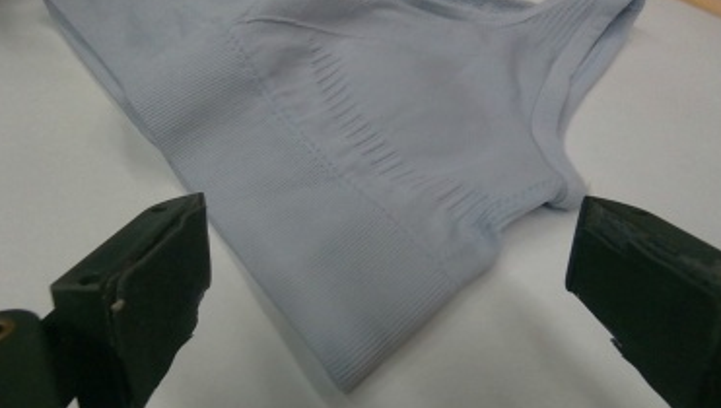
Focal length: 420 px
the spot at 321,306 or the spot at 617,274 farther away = The spot at 321,306
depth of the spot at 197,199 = 85 mm
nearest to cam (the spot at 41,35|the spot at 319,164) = The spot at 319,164
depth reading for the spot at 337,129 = 197 mm
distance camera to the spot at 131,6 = 244 mm
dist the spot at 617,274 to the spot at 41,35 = 319 mm
